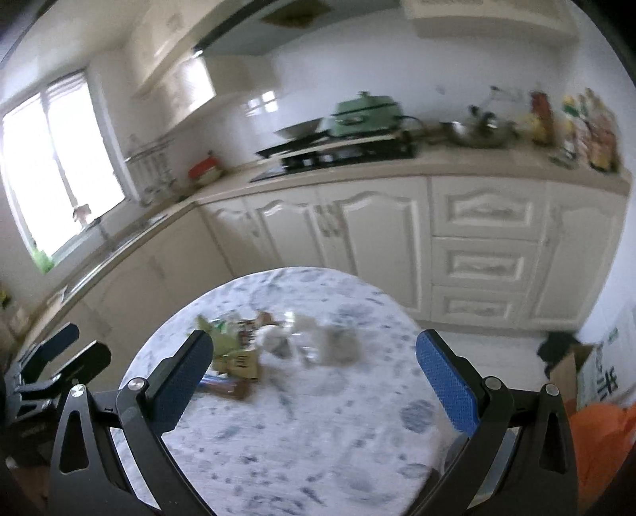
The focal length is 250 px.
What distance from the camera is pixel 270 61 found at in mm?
1083

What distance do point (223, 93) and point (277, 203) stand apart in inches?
32.86

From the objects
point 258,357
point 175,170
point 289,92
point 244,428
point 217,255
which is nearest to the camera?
point 244,428

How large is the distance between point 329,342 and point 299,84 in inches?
53.63

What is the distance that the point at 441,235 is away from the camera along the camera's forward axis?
29.03 inches

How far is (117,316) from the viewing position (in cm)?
90.6

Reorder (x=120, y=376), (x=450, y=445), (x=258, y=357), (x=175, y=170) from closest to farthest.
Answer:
(x=450, y=445) < (x=258, y=357) < (x=120, y=376) < (x=175, y=170)

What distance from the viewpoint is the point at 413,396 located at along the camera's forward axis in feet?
0.75

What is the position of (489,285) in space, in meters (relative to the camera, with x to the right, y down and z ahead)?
(0.663, 0.094, 0.737)

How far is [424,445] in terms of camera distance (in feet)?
0.57

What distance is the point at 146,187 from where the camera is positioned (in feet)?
4.70

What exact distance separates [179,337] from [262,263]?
0.90 meters

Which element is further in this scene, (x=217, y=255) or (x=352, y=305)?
(x=217, y=255)

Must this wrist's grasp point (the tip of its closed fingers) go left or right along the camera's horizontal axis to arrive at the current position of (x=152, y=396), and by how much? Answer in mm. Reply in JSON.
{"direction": "left", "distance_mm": 54}

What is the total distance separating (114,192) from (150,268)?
850 mm

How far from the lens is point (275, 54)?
3.402 ft

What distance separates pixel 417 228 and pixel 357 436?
0.70 m

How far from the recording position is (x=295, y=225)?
1.03 m

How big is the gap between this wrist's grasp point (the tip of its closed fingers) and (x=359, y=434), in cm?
17.7

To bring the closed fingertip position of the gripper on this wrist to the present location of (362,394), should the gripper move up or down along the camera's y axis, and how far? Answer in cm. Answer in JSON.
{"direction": "down", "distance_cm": 12.0}

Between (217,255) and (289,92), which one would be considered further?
(217,255)

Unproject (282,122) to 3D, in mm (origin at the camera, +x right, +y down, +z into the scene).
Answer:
(-177, -841, 1316)

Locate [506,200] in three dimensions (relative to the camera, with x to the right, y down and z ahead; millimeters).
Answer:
(579, -181, 546)

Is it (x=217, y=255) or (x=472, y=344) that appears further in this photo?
(x=217, y=255)

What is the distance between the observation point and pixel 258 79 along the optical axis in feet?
3.90

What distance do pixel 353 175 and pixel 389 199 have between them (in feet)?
0.46

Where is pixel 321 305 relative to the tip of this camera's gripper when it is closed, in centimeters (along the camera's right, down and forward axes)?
(1.4, 3.7, 27.3)
